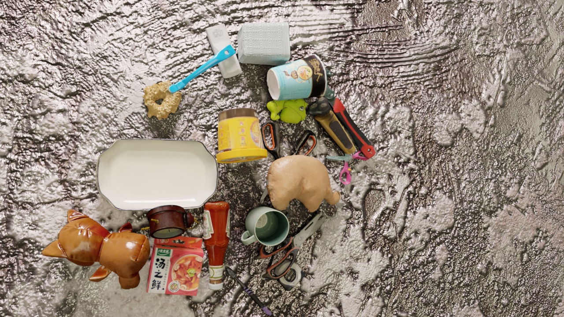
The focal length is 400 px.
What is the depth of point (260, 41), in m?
0.930
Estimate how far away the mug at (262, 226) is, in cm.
96.3
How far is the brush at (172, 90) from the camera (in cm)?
93.4
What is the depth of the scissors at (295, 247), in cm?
101.4
